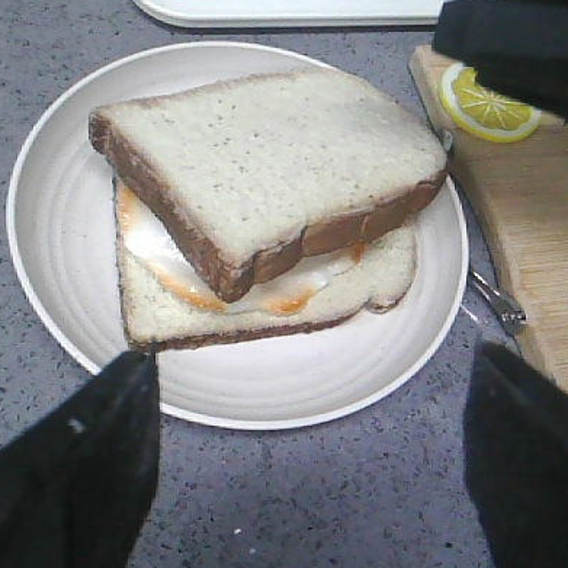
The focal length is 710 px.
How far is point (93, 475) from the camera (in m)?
0.086
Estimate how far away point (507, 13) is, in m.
0.252
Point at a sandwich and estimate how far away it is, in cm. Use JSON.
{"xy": [278, 186], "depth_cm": 28.3}
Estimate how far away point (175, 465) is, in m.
0.269
